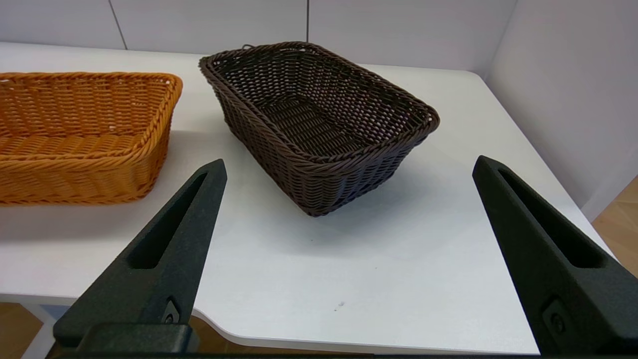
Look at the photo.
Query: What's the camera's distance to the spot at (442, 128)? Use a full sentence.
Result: The distance from the camera to the spot at (442, 128) comes out to 510 mm.
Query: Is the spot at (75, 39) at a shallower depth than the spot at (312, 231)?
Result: no
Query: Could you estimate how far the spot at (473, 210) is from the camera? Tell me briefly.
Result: The depth at the spot at (473, 210) is 372 mm.
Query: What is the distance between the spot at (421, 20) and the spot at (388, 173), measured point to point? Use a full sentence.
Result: The distance of the spot at (421, 20) from the spot at (388, 173) is about 424 mm.
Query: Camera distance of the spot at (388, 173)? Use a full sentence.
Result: By my estimate, the spot at (388, 173) is 375 mm from the camera.
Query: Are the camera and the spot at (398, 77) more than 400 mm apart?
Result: yes
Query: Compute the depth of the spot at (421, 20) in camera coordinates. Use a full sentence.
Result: From the lens, the spot at (421, 20) is about 637 mm away.
